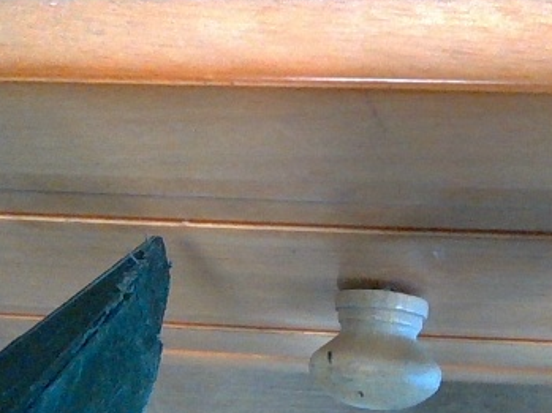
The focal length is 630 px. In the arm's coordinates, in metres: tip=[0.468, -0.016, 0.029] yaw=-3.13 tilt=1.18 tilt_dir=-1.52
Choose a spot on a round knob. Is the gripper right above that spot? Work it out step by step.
Round knob: pixel (375, 350)
Going straight down, the gripper lands at: (415, 254)
Gap right in the picture ≈ -0.008 m
Gap up in the picture ≈ -0.008 m
Picture right, in the arm's axes = (cos(yaw), sin(yaw)) = (cos(-3.13), sin(-3.13)) = (-1.000, -0.012)
Picture up, in the arm's axes = (-sin(yaw), cos(yaw)) = (0.012, -1.000)
Move = gap right · picture right + gap up · picture up = -0.008 · (-1.000, -0.012) + (-0.008) · (0.012, -1.000) = (0.008, 0.008) m
New position = tip + move = (0.468, -0.016) + (0.008, 0.008) = (0.476, -0.008) m
Length of the move = √(0.008² + 0.008²) = 0.011 m
Lined up (within 0.02 m)? 0.011 < 0.02, so yes
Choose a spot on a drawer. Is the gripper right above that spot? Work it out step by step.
Drawer: pixel (366, 41)
Going straight down, the gripper lands at: (415, 254)
Gap right in the picture ≈ -0.004 m
Gap up in the picture ≈ 0.004 m
Picture right, in the arm's axes = (cos(yaw), sin(yaw)) = (cos(-3.13), sin(-3.13)) = (-1.000, -0.012)
Picture up, in the arm's axes = (-sin(yaw), cos(yaw)) = (0.012, -1.000)
Move = gap right · picture right + gap up · picture up = -0.004 · (-1.000, -0.012) + 0.004 · (0.012, -1.000) = (0.004, -0.004) m
New position = tip + move = (0.468, -0.016) + (0.004, -0.004) = (0.472, -0.020) m
Length of the move = √(0.004² + (-0.004)²) = 0.006 m
Lined up (within 0.02 m)? 0.006 < 0.02, so yes
